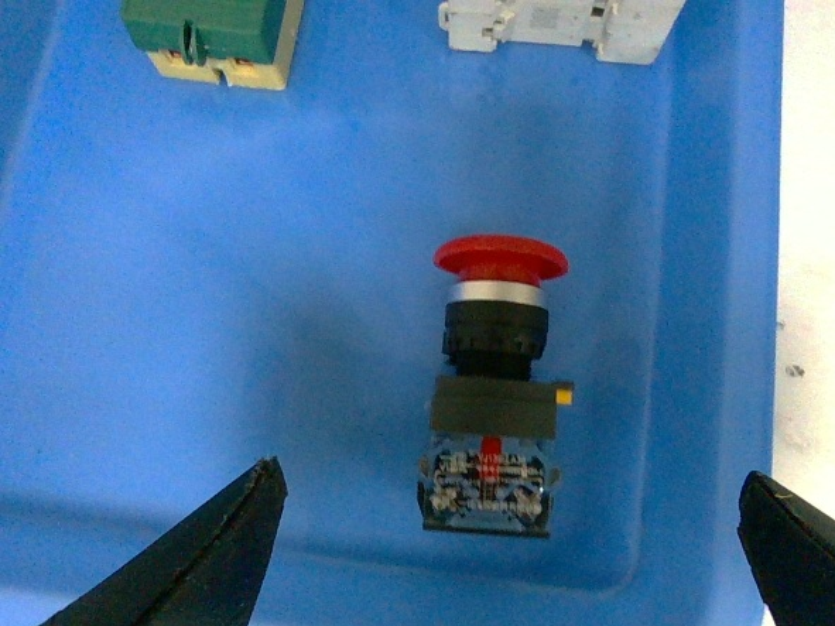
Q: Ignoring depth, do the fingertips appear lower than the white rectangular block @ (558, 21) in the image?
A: yes
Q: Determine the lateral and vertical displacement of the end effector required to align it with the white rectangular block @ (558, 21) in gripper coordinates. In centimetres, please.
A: 2.8 centimetres right, 7.0 centimetres up
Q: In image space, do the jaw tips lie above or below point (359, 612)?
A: above
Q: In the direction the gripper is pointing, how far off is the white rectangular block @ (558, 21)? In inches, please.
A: about 5.6 inches
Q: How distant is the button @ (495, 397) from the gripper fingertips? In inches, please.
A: about 1.7 inches
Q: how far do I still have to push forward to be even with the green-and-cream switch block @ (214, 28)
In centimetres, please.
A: about 11.5 centimetres
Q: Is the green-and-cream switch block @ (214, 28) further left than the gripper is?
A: yes
